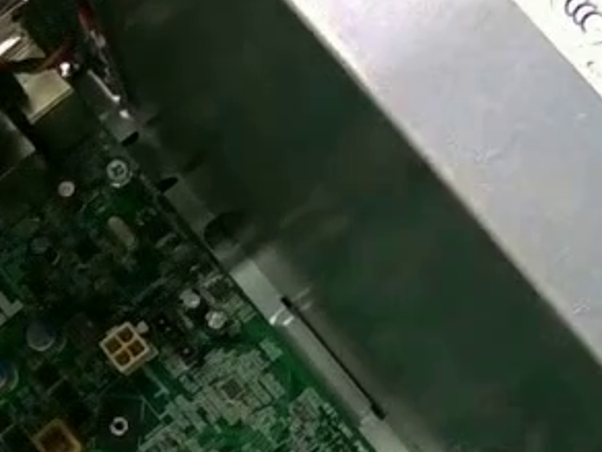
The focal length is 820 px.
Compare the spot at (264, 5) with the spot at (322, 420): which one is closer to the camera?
The spot at (264, 5).
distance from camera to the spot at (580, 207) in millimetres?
88 mm.
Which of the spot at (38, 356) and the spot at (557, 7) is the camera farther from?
The spot at (38, 356).
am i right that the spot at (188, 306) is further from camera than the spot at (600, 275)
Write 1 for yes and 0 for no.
1
